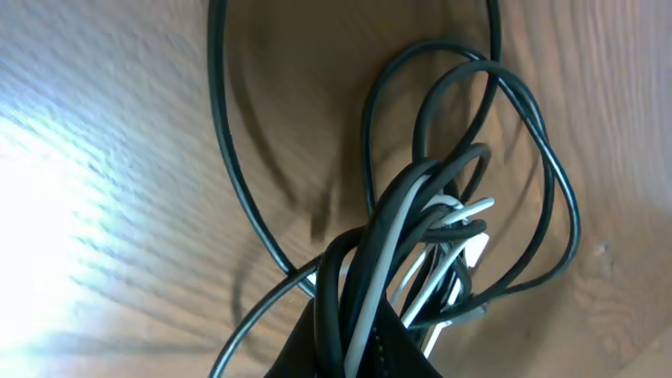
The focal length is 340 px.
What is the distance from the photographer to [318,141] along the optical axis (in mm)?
149

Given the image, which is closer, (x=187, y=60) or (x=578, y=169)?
(x=187, y=60)

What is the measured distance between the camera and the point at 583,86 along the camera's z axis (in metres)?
0.21

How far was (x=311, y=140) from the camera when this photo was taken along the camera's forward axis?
0.484 ft

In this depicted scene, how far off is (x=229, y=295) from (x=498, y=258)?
206 mm

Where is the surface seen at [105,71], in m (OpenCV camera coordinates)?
(-0.073, -0.037, 0.105)

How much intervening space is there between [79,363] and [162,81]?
0.13 meters

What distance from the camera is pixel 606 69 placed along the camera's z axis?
0.21 meters

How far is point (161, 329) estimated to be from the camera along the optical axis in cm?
16.2

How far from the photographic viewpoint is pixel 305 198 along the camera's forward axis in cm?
16.1

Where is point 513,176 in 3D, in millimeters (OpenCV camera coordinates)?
(116, -9, 225)

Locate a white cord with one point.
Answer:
(391, 250)

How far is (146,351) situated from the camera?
0.538 feet

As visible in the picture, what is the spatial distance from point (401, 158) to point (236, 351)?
0.460 ft

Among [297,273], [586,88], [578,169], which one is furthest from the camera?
[578,169]

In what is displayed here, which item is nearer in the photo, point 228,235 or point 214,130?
point 214,130

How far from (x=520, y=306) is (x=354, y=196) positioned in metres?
0.26

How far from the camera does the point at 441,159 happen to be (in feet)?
0.61
